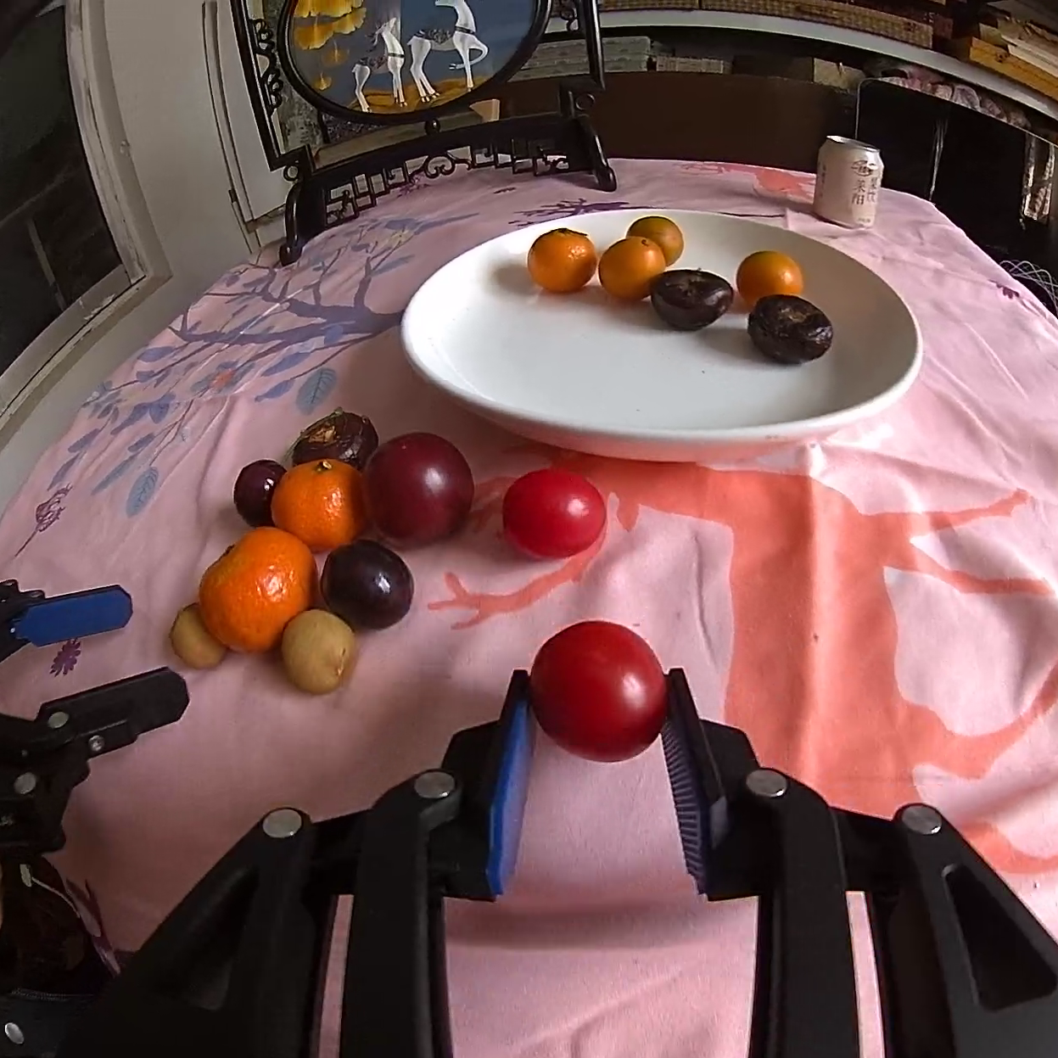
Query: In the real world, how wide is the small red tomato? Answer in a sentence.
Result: The estimated width of the small red tomato is 2.9cm.
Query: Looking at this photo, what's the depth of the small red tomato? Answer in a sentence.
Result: The camera is separated from the small red tomato by 10.3cm.
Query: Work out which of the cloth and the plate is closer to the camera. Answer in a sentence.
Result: Comparing the cloth and the plate, the smaller distance from the camera belongs to the cloth.
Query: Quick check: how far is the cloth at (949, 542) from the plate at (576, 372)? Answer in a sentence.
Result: Between the cloth and the plate, the distance is 17.3cm.
